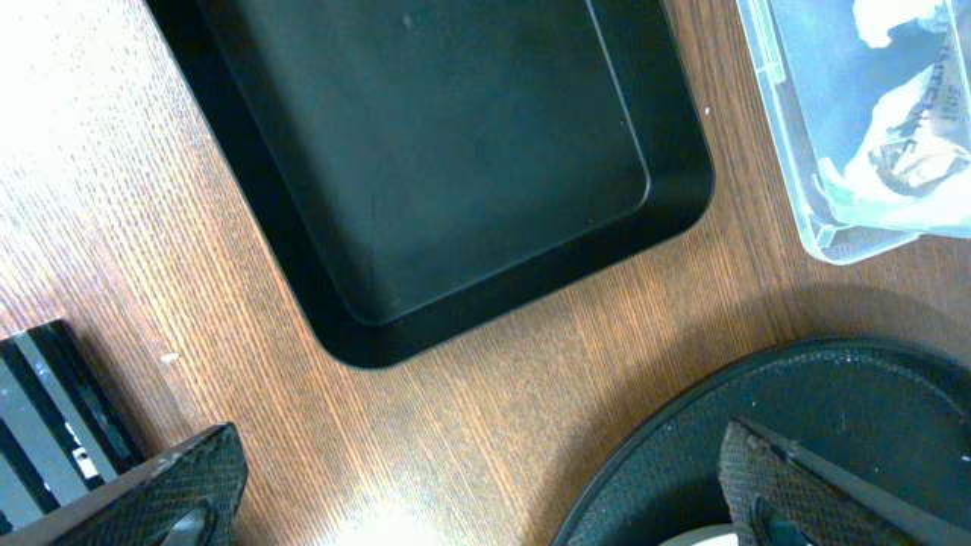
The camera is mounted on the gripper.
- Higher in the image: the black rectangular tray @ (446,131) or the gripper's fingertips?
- the black rectangular tray @ (446,131)
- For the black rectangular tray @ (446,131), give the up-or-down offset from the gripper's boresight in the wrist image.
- up 30 millimetres
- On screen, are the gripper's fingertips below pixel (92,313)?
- yes
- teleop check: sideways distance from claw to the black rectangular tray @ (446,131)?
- left 20 millimetres
